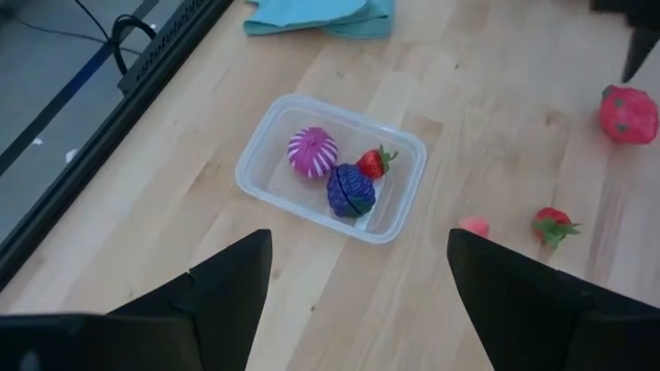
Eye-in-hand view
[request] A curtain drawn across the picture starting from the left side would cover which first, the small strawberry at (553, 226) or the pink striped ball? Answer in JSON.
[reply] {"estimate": "the pink striped ball"}
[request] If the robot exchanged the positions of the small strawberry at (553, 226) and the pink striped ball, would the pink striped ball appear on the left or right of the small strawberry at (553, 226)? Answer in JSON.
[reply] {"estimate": "right"}
